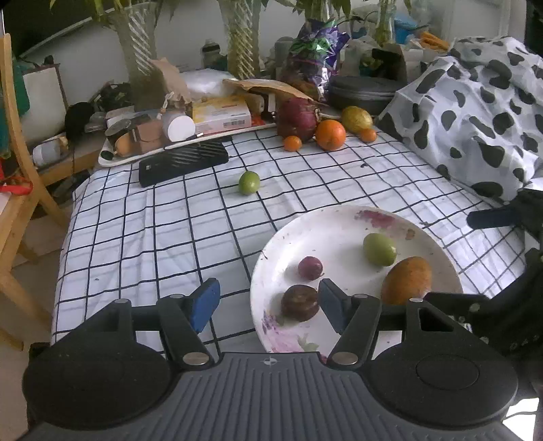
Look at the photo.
Would the spot at pixel (251, 265) be farther from the viewpoint than the lime at pixel (248, 182)? Yes or no?
no
Between the brown fruit at pixel (300, 302) and the spot at pixel (348, 80), what's closest to the camera? Tell me briefly.
Looks like the brown fruit at pixel (300, 302).
Length of the straight line joining the counter at pixel (152, 237) and the brown fruit at pixel (300, 302)? A rough figure will do. Tell me briefly.
Somewhere around 192 millimetres.
Given the counter at pixel (152, 237) and the spot at pixel (346, 149), return the one closer to the camera. Answer in a sentence.
The counter at pixel (152, 237) is closer.
Estimate depth: the spot at pixel (190, 34). A rough figure will do. Tell me briefly.
Close to 761 millimetres.
What's the camera's distance to the spot at pixel (358, 323)? A rough figure will do. Tell me briefly.
Close to 77 millimetres.
Please tell me the depth of the spot at pixel (225, 216) as seen from the camera. A rough figure will do. Answer in a sentence.
I'd estimate 305 millimetres.
distance the lime at pixel (248, 182) and the spot at pixel (348, 80)
A rough figure will do. Answer in a sentence.
It's about 378 millimetres.
